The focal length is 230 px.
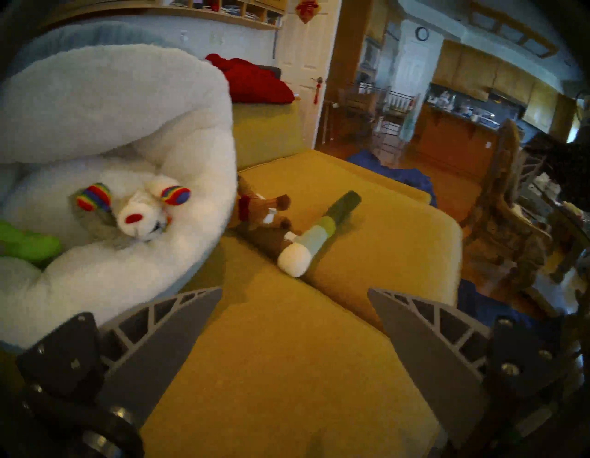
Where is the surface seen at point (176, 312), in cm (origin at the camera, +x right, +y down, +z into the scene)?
(-4.3, 3.0, 7.8)

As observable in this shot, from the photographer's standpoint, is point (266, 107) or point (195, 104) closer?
point (195, 104)

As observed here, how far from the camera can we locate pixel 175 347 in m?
0.07

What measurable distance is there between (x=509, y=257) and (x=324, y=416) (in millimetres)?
1618

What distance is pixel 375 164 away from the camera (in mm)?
2885

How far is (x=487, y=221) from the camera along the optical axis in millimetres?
1231

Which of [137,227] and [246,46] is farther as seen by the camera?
[246,46]

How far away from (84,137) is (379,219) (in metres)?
0.61

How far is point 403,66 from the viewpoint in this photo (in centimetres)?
397.2

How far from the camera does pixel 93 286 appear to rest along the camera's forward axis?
190mm

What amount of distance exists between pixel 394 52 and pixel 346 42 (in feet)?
5.00

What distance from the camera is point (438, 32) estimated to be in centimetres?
342.8

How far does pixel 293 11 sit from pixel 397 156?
2.63m

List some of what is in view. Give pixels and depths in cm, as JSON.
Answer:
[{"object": "long white-blue-green tube", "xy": [316, 236], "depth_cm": 44.3}]

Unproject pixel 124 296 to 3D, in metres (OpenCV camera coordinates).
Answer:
(-0.174, 0.069, 0.206)

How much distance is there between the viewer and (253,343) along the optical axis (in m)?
0.28

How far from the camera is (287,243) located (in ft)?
1.56

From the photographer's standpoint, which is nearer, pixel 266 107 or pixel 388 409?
pixel 388 409
